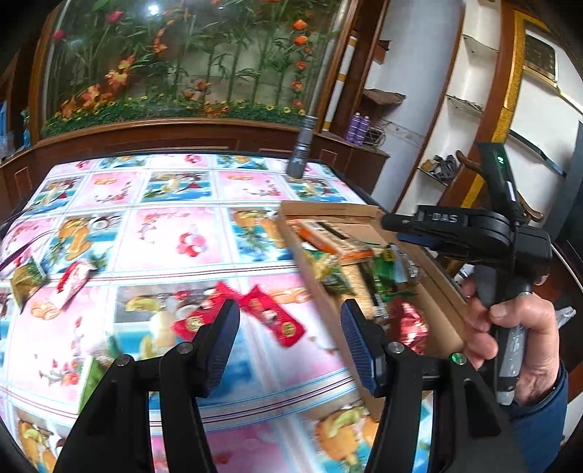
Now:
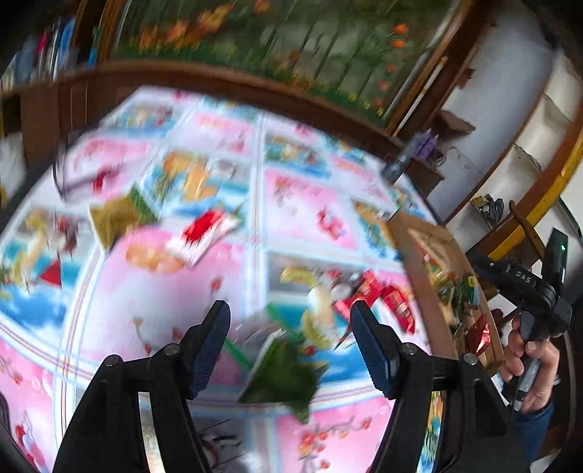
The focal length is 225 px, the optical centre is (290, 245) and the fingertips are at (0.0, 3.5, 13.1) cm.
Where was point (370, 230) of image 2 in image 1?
[246, 235]
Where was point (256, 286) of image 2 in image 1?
[105, 320]
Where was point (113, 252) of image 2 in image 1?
[24, 309]
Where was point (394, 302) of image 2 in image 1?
[257, 310]
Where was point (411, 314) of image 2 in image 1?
[293, 320]
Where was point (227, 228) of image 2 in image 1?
[85, 274]
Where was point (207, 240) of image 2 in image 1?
[67, 288]
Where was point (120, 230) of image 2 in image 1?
[24, 292]
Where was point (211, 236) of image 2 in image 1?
[70, 285]
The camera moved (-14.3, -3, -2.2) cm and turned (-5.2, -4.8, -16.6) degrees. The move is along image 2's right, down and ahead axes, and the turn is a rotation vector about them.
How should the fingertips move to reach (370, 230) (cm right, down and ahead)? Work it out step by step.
In image 1: (246, 235)
Lens distortion: small
Corrected for the turn = (246, 235) rotated by (5.2, 4.8, 16.6) degrees = (272, 205)
Shift in x = 272 − 370 = -98 px
Pixels from centre = 272 − 290 = -18 px
Depth = (focal length × move right − pixels from centre × move ahead) / shift = (225 × (-14.3) − (-18) × (-2.2)) / (-98) = (-3217.5 − 39.6) / (-98) = -3257.1 / (-98) = 33.2 cm
Right of the camera ≈ 12.3 cm
Down from the camera ≈ -2.3 cm
Offset = (right, down, depth) − fingertips = (12.3, -2.3, 33.2) − (0.0, 3.5, 13.1) = (12.3, -5.8, 20.1) cm
Between the fingers? no
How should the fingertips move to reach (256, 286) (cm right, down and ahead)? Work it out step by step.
In image 1: (105, 320)
Lens distortion: too large to triangulate
Depth by eye ≈ 18.9 cm
Right of the camera ≈ -3.0 cm
Down from the camera ≈ 3.6 cm
Offset = (right, down, depth) − fingertips = (-3.0, 3.6, 18.9) − (0.0, 3.5, 13.1) = (-3.0, 0.1, 5.8) cm
Between the fingers? no
